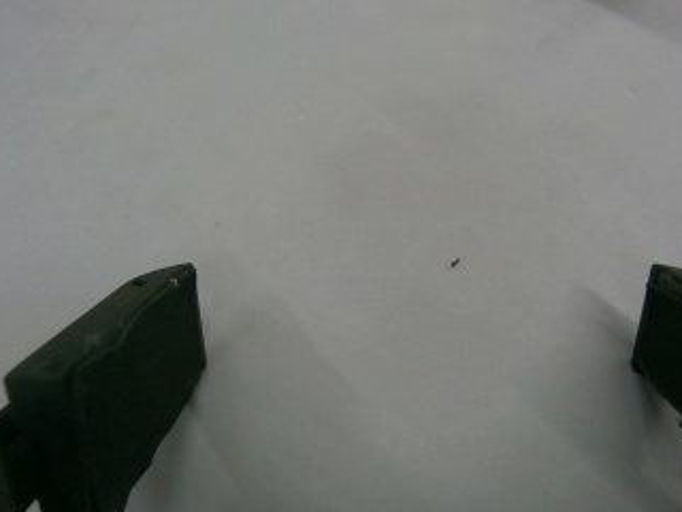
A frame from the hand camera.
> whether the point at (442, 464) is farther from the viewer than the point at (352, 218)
nope
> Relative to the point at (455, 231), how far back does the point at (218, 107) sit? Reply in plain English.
2.3 cm.
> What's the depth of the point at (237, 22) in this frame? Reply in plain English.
The point at (237, 22) sits about 14.9 cm away.
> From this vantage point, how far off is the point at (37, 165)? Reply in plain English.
Roughly 12.8 cm.
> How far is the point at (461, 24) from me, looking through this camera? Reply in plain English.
About 14.2 cm.
